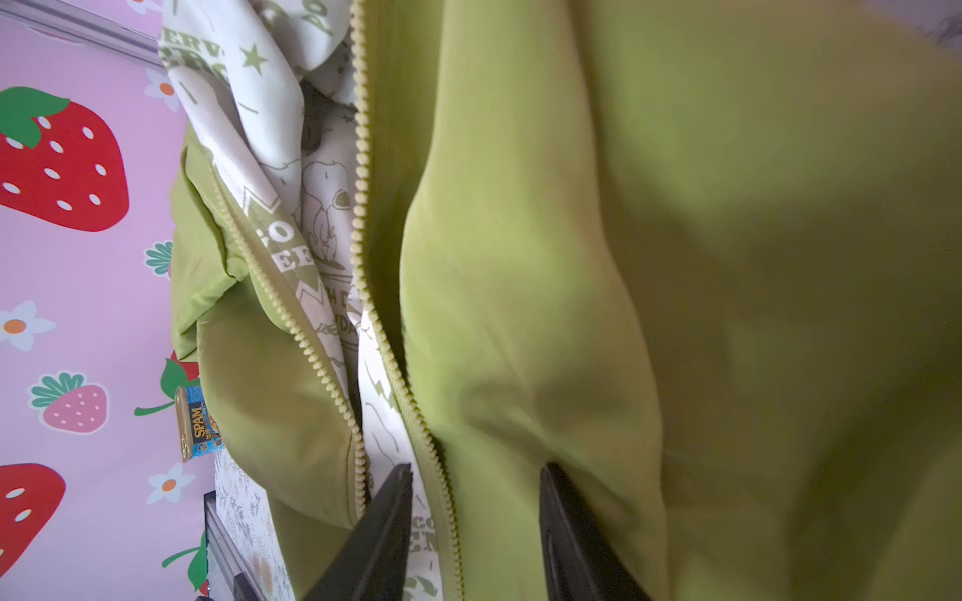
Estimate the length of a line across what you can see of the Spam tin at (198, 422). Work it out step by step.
True size: about 9.6 cm
Edge pixels: (194, 385), (203, 454)
Size in pixels = sqrt((203 - 194)^2 + (454 - 385)^2) = 70 px
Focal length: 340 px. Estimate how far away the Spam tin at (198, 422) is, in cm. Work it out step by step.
Distance from the camera = focal length * true size / size in pixels = 340 * 9.6 / 70 = 46.6 cm
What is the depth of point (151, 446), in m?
0.572
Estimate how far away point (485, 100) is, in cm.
6.4
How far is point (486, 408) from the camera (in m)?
0.097
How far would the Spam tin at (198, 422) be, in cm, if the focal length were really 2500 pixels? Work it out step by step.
Distance from the camera = focal length * true size / size in pixels = 2500 * 9.6 / 70 = 342.9 cm
